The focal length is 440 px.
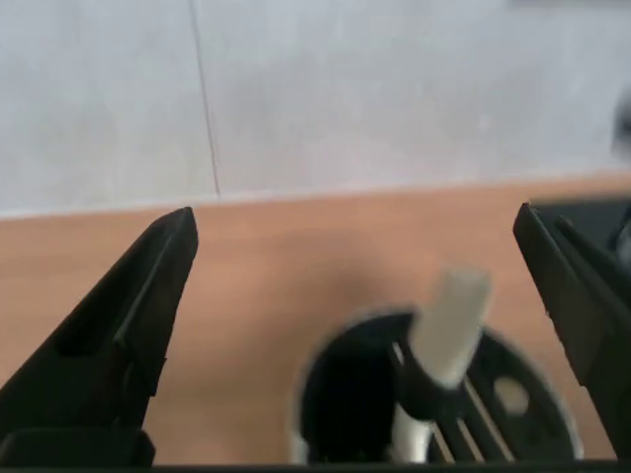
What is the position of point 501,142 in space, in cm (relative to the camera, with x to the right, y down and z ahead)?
(32.5, -16.4, 73.9)

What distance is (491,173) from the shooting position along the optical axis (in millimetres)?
826

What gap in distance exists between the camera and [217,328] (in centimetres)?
50.7

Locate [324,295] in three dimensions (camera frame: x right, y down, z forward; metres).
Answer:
(0.013, 0.076, 0.561)

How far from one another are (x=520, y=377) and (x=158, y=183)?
2.063 ft

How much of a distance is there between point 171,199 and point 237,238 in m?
0.171

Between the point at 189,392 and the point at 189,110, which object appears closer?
the point at 189,392

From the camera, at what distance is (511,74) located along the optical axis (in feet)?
2.050

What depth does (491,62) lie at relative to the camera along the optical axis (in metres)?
0.638

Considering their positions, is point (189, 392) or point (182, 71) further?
point (182, 71)

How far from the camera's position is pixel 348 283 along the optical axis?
0.582m

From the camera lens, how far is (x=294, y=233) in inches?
25.82

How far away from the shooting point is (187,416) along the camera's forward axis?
1.383 ft

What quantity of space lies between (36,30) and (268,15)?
28.8 centimetres

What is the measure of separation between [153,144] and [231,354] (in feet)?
1.201

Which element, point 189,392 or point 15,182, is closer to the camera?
point 189,392

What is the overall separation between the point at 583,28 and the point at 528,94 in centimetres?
10.3

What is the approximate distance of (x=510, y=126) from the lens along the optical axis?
69.7cm

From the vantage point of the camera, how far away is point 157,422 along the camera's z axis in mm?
412

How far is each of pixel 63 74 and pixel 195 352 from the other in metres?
0.413

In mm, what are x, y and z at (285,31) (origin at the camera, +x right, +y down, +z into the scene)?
(-40, -282, 594)
